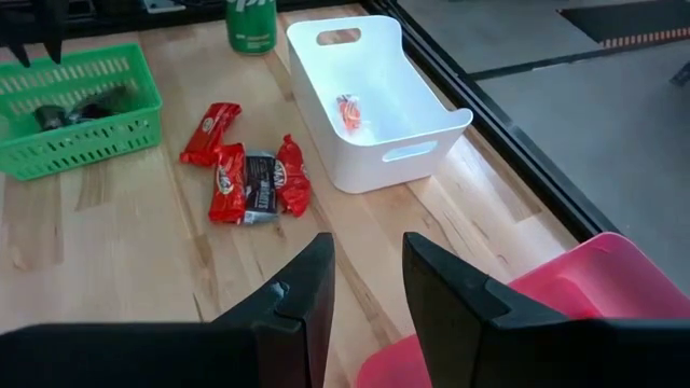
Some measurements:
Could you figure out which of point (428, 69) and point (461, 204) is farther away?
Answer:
point (428, 69)
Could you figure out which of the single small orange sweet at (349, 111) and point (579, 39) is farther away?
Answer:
point (579, 39)
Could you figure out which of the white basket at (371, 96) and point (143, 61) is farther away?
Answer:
white basket at (371, 96)
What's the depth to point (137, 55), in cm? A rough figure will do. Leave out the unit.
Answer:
37
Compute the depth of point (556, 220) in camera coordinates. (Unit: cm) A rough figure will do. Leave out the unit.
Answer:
37
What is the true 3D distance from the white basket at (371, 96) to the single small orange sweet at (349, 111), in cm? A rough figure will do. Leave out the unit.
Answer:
6
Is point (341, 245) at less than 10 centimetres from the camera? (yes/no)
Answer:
No.
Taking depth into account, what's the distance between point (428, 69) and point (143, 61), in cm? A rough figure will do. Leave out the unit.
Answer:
35
